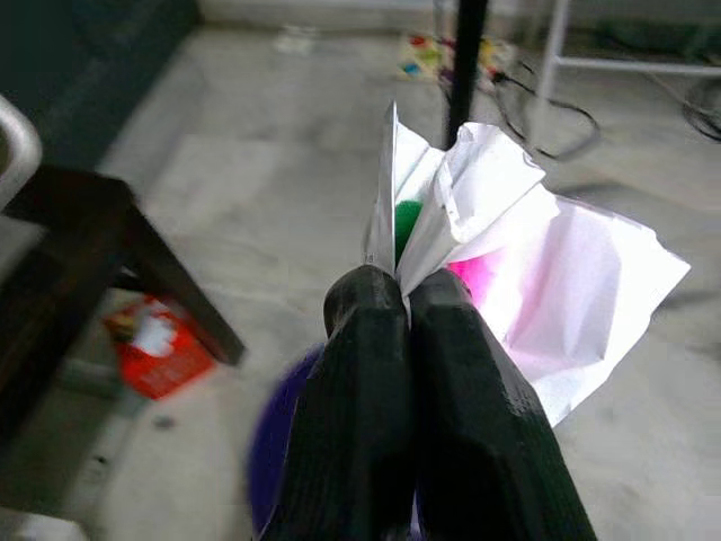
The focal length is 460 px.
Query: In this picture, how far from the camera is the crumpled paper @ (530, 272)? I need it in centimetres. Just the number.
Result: 11.1
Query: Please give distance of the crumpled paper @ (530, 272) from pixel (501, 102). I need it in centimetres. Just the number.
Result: 102.4
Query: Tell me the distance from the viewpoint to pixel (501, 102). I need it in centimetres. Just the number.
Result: 102.6
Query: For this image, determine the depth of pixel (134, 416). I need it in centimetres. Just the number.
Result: 75.4
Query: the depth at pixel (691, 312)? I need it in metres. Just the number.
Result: 0.778
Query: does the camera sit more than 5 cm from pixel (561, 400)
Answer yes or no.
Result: yes
